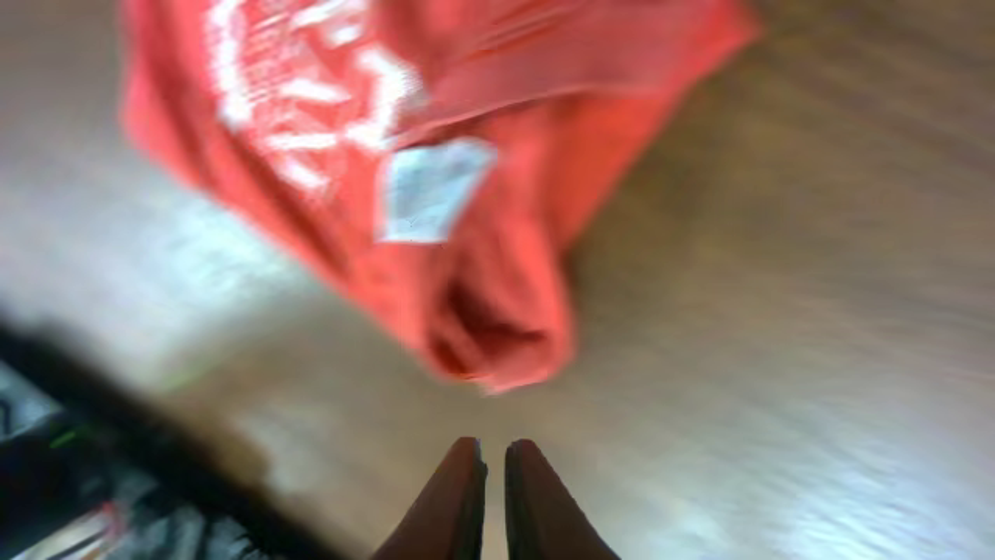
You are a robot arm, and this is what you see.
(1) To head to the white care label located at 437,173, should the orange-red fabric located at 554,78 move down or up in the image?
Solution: Down
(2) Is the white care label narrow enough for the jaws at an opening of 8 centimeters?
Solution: Yes
